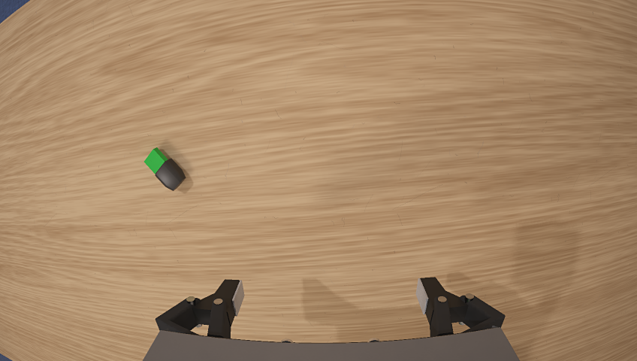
[request] Report the depth value at the plug at x=165, y=169. [inches] Answer in JSON.
[reply] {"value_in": 7.9}
[request] I'd like to know the distance between the point at x=171, y=181 and the plug at x=165, y=169. [inches] Answer in JSON.
[reply] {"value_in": 0.4}
[request] Camera distance of the point at x=300, y=22, in inches? Answer in JSON.
[reply] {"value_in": 6.9}
